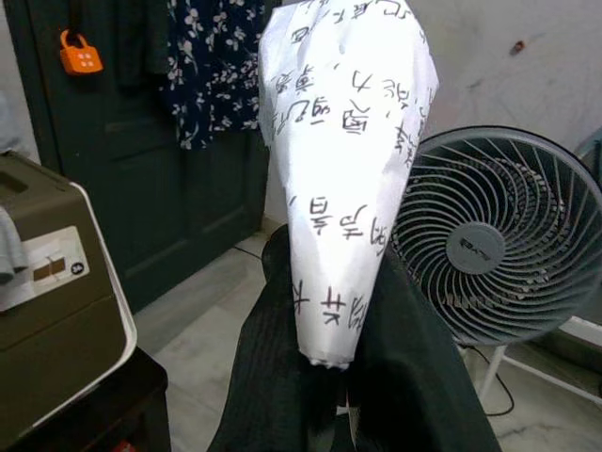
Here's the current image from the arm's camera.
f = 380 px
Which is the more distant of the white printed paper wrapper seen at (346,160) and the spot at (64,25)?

the spot at (64,25)

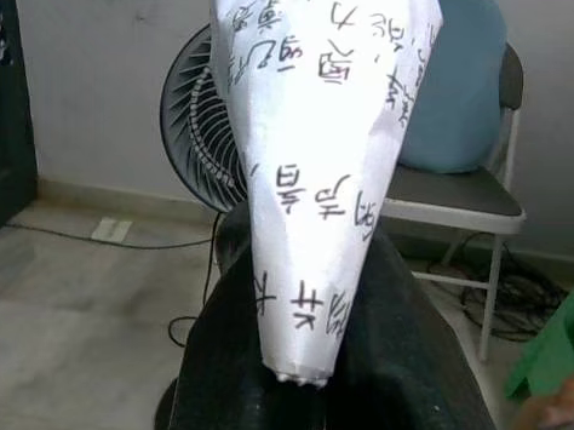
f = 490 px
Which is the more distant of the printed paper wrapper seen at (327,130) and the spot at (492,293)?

the spot at (492,293)

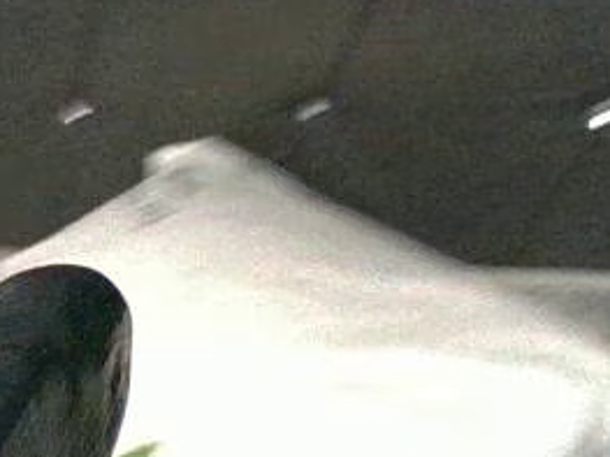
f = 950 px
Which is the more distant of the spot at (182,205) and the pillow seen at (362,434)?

the spot at (182,205)

